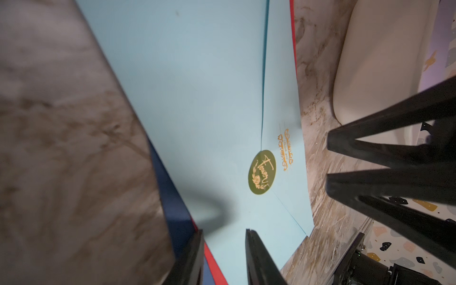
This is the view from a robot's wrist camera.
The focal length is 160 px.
Operator: How much should the hand move in the plane normal to the approach direction to point right at the light blue envelope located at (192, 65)? Answer in cm.
Robot: left 1.5, up 8.6
Operator: pointing at the green seal: required horizontal and vertical move
Answer in cm.
Robot: right 2.8, up 1.8
